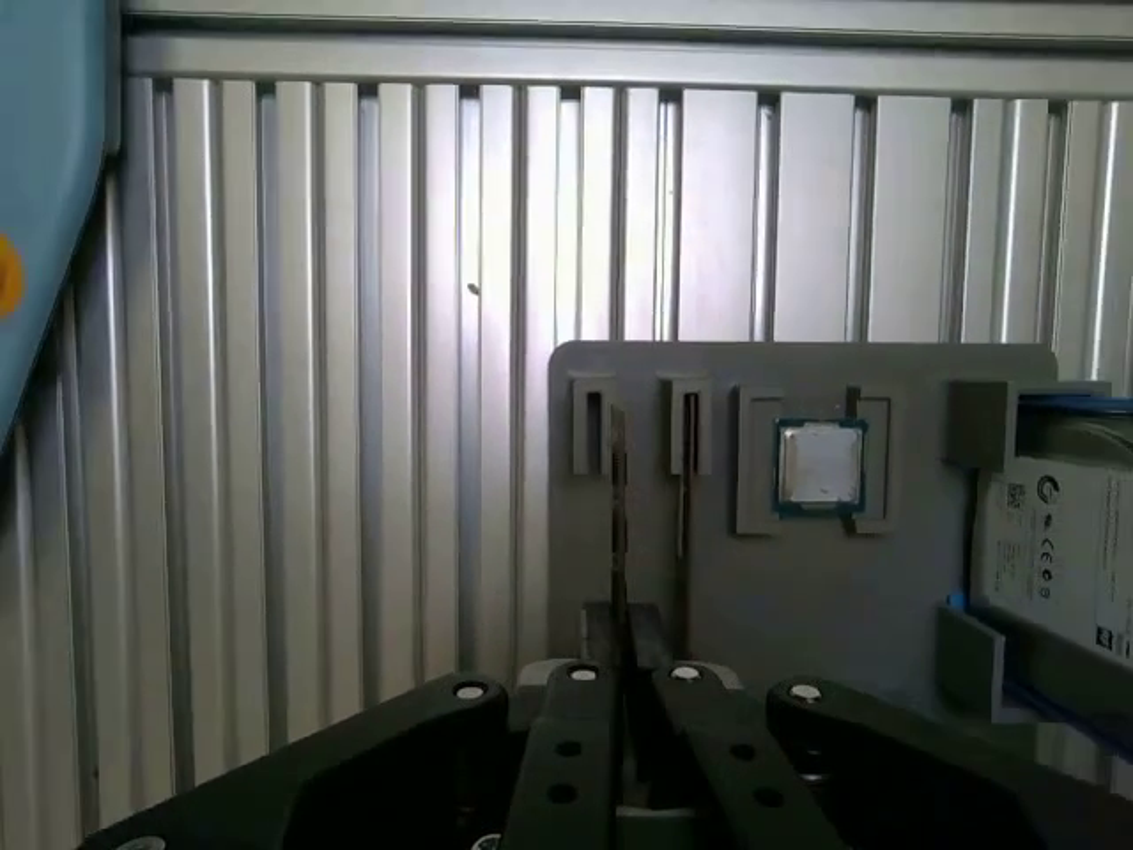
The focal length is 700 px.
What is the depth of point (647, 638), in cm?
14.1
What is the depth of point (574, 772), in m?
0.083
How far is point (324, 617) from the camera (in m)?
0.289
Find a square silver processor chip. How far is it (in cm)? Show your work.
Pixel: (820, 452)
Opposite edges: (818, 507), (821, 422)
Apparent size = √((821 - 818)² + (507 - 422)²) = 85 px
Actual size ≈ 3.3 cm
Distance = focal length · actual size / apparent size = 700 · 3.3 / 85 = 27.2 cm
